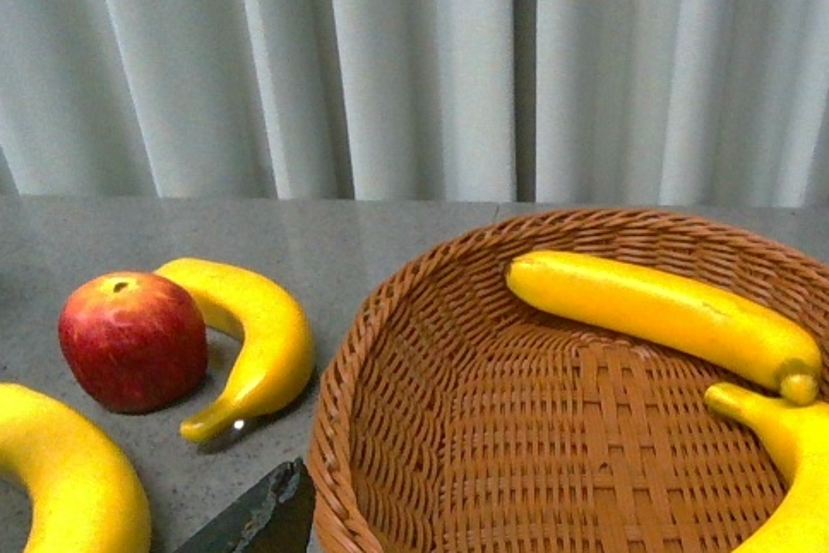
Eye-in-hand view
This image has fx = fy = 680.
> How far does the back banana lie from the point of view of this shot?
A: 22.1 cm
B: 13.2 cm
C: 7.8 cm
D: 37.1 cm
D: 37.1 cm
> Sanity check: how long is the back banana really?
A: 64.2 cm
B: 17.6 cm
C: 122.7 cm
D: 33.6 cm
B: 17.6 cm
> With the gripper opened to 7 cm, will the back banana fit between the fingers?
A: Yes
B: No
A: Yes
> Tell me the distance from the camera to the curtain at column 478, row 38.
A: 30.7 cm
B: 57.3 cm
B: 57.3 cm
